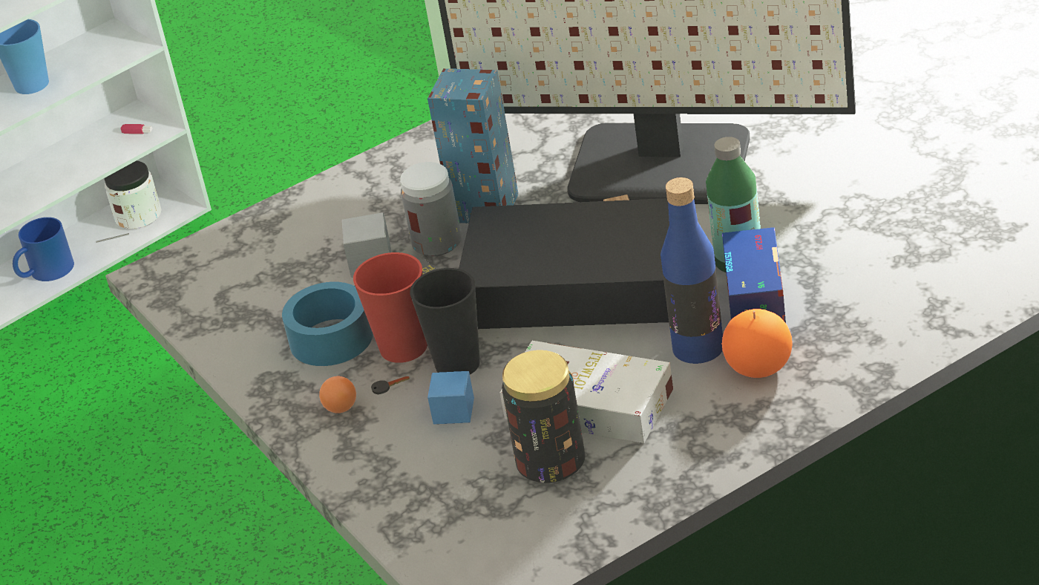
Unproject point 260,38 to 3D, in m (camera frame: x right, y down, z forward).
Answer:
(-0.534, -0.523, 4.724)

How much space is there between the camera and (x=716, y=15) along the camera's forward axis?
279.8 centimetres

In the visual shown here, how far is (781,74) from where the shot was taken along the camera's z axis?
9.290 feet

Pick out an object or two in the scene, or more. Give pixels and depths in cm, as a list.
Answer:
- jar (542, 416): 244.6 cm
- bottle (730, 195): 268.9 cm

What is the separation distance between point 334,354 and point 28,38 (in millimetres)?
1494

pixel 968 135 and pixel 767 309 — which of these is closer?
pixel 767 309

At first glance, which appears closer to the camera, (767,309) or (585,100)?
(767,309)

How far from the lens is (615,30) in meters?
2.843

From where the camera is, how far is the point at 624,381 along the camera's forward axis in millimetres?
2565

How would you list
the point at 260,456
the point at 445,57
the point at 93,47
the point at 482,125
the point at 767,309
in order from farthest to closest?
1. the point at 445,57
2. the point at 93,47
3. the point at 260,456
4. the point at 482,125
5. the point at 767,309

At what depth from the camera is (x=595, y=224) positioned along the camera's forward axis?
277.0 cm

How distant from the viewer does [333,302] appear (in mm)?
2783

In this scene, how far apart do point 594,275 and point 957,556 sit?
56.6cm

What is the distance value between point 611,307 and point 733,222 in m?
0.178

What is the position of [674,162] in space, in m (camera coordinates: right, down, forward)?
(0.199, -0.167, 2.945)

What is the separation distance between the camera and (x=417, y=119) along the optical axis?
4.398 m

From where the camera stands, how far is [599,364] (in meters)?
2.595

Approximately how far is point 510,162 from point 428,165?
0.122 metres
